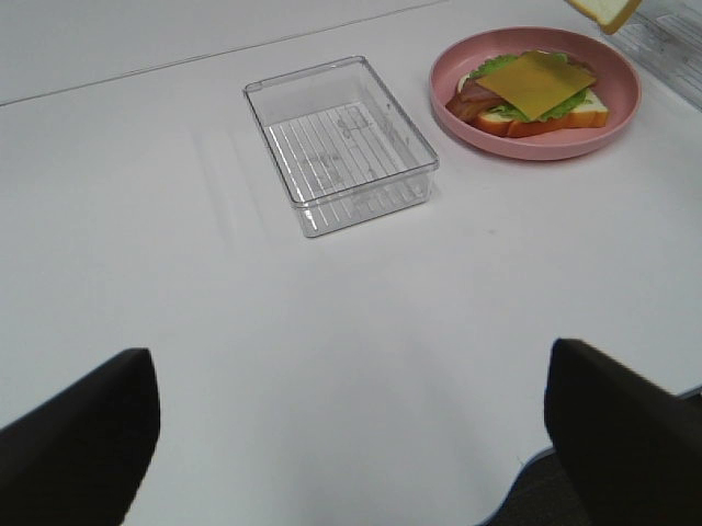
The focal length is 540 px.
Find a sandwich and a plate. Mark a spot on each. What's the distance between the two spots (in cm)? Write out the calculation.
Sandwich: at (538, 92), depth ≈ 53.6 cm
Plate: at (618, 87), depth ≈ 56.3 cm
Offset in the image plane ≈ 9.2 cm
Depth offset = 56.3 - 53.6 = 2.7 cm
Distance = √(offset in the image plane² + depth offset²) = √(9.2² + 2.7²) = 9.6 cm
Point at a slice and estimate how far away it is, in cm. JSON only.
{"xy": [590, 114], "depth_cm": 53.1}
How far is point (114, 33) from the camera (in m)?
0.73
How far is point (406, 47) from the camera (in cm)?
67.1
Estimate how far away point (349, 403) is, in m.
0.37
